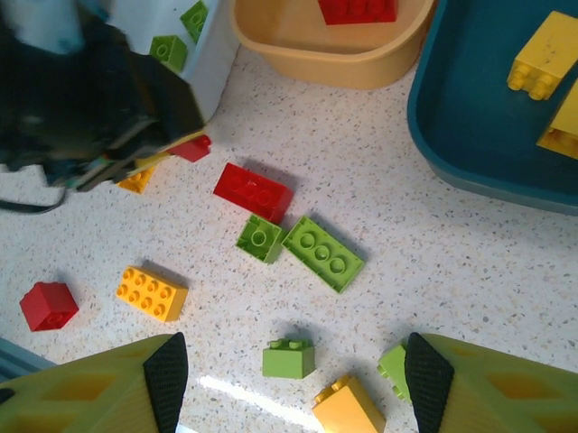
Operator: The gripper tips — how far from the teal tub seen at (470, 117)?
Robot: About 25 centimetres.
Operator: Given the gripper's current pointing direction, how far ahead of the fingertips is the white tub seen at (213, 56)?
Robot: Around 28 centimetres to go.
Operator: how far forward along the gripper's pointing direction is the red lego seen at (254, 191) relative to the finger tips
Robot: 22 centimetres ahead.
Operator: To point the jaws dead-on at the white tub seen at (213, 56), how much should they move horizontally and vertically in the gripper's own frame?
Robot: The gripper should go 7 centimetres to the left and 6 centimetres up.
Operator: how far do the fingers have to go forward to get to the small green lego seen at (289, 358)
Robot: 12 centimetres.
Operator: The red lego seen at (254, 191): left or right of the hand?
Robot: Left, no doubt.
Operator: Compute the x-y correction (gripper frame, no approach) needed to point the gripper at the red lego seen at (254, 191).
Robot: Aligning the claw with the red lego seen at (254, 191) in the end effector's frame takes 3 centimetres to the left and 4 centimetres down.
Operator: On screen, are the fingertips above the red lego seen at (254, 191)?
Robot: No.
